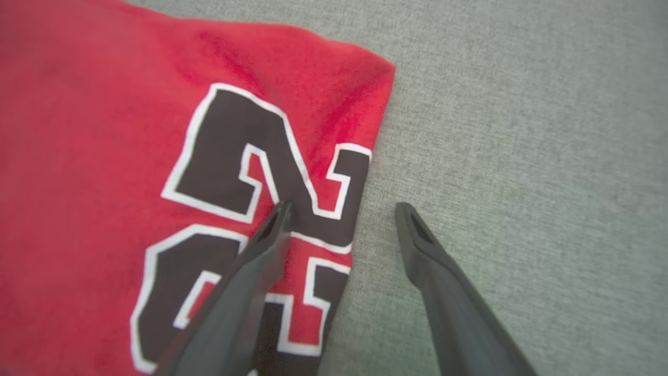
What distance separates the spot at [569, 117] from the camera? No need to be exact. Estimated at 11 cm.
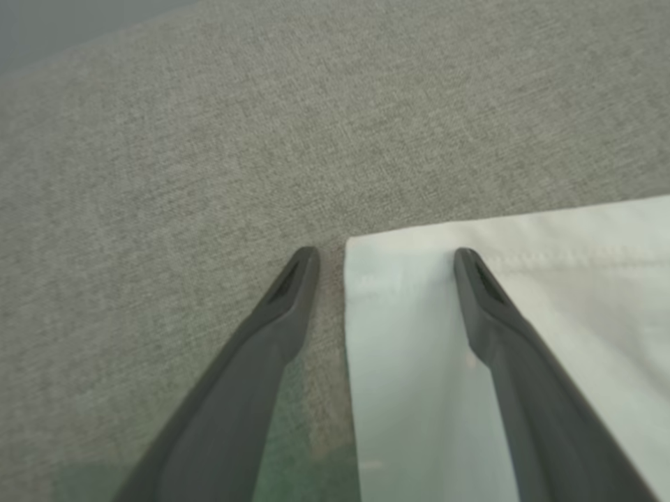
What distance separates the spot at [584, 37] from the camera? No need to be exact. Estimated at 11 cm.
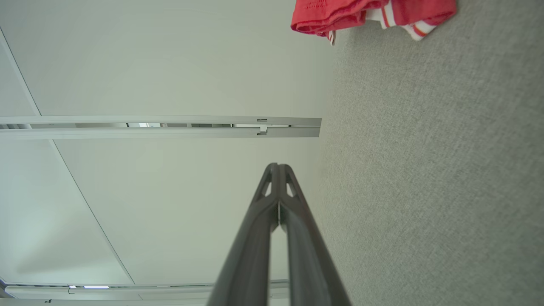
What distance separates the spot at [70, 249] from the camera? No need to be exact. Estimated at 84 cm.
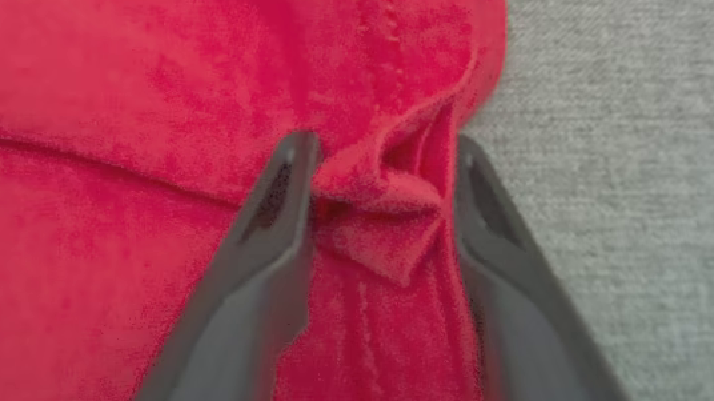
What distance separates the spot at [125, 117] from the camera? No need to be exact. Estimated at 10 cm.
